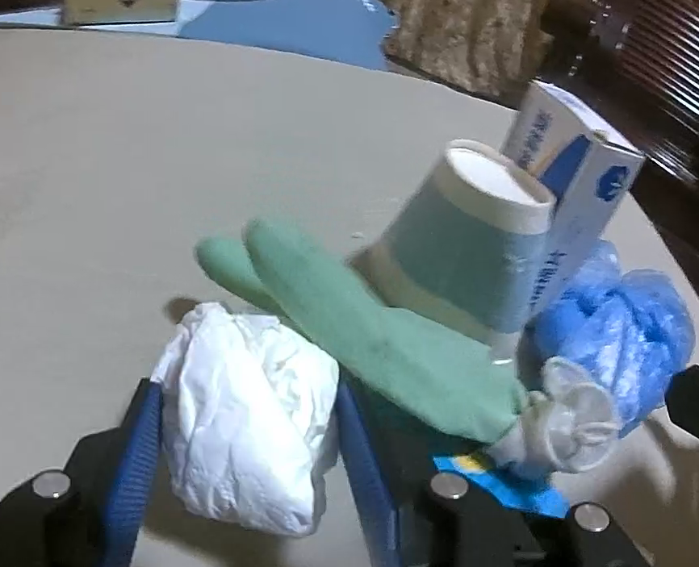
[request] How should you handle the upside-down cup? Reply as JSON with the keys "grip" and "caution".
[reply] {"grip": "close gently around its sides", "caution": "squeezing hard could crush its thin wall"}
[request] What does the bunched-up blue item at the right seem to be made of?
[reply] Thin plastic film
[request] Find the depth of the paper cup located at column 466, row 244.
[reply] ~0.189 meters
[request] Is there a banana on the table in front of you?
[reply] No, there is no banana on the table.
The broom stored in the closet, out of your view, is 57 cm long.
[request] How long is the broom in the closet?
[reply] 57 cm
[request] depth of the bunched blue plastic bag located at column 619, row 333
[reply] ~0.200 meters
